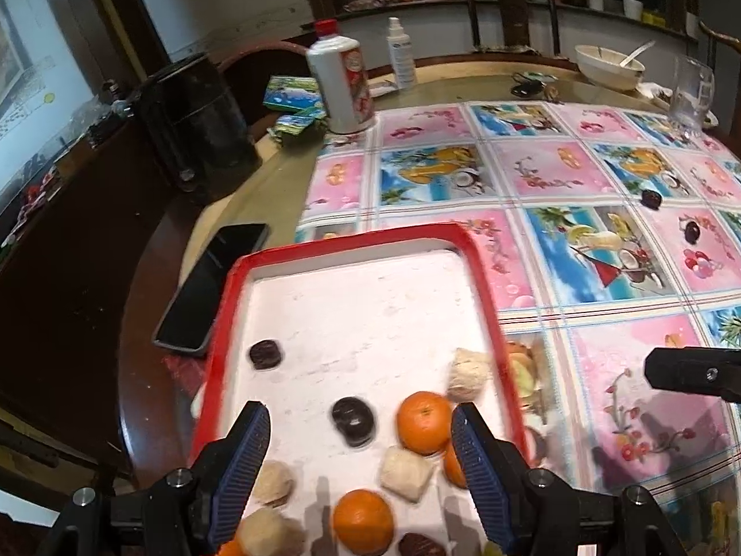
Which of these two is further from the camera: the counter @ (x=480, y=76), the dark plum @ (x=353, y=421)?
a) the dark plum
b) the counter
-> b)
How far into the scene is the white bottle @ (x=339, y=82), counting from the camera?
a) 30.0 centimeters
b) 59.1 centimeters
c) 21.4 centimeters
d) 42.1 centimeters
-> d)
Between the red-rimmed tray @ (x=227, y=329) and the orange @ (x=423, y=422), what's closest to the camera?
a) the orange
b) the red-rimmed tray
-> a)
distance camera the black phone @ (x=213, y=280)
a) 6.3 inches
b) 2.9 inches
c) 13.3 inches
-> c)
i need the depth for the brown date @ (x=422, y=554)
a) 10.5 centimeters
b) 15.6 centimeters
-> b)
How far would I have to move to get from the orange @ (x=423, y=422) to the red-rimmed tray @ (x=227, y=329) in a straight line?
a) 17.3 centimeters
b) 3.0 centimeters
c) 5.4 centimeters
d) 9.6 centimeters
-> a)
